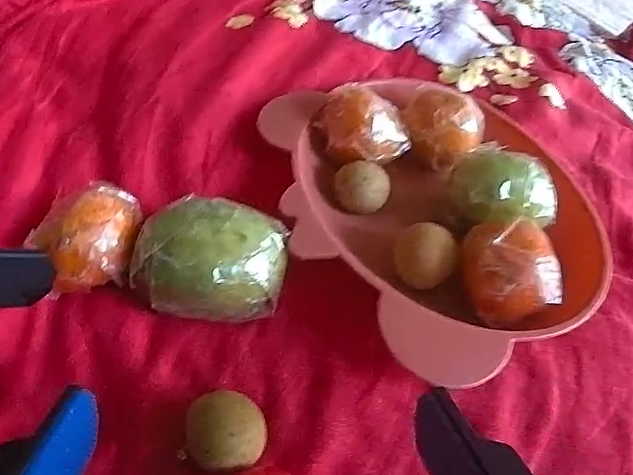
Is the pixel column number of the green fruit at (x=206, y=257) higher than that of the image's centre column?
no
Were the photo reflected across its horizontal midline, where would the pink plate at (x=434, y=334) end up, left or right?
right
